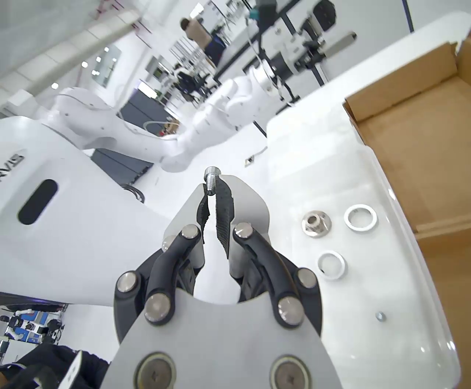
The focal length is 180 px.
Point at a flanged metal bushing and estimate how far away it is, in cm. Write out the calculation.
Location: (316, 223)
Opposite edges: (316, 210), (316, 238)
Size in the image = 238 - 210 = 28 px
True size ≈ 5.3 cm
Depth = focal length · true size / size in the image = 180 · 5.3 / 28 = 34.1 cm
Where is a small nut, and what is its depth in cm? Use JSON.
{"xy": [380, 316], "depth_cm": 21.9}
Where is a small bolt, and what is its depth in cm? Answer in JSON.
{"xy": [211, 179], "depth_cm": 12.9}
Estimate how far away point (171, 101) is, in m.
4.637
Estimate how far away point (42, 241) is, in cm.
23.7
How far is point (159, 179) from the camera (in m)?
3.956
